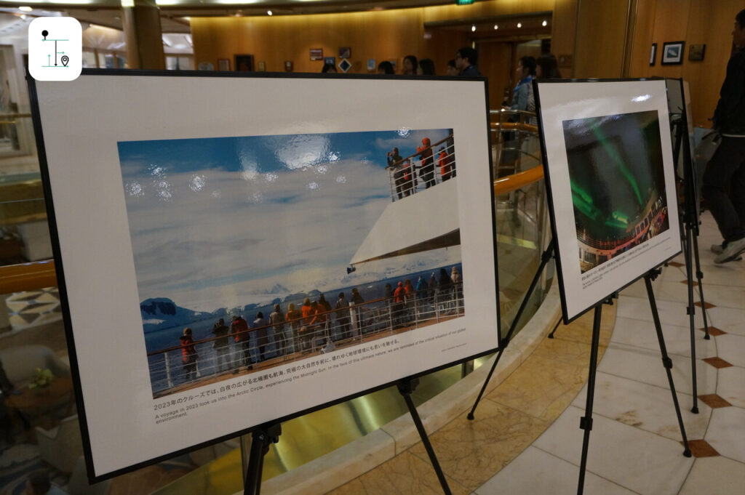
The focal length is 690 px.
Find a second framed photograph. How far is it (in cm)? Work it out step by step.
Location: (607, 184)
Edges: (607, 81), (607, 296)
Size in pixels = 296 - 81 = 215 px
Real size ≈ 60.6 cm
Depth = focal length × real size / size in pixels = 690 × 60.6 / 215 = 194.5 cm
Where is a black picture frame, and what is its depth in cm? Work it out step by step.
Location: (69, 267)
Edges: (65, 330), (483, 81)
Size in pixels = √((483 - 65)² + (330 - 81)²) = 487 px
Real size ≈ 84.7 cm
Depth = focal length × real size / size in pixels = 690 × 84.7 / 487 = 120.0 cm
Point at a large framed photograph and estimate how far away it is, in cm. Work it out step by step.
Location: (260, 246)
Edges: (60, 286), (492, 201)
Size in pixels = √((492 - 60)² + (286 - 201)²) = 440 px
Real size ≈ 84.6 cm
Depth = focal length × real size / size in pixels = 690 × 84.6 / 440 = 132.7 cm
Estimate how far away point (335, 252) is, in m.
1.42
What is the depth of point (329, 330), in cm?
143.3
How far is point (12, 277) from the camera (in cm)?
148.5
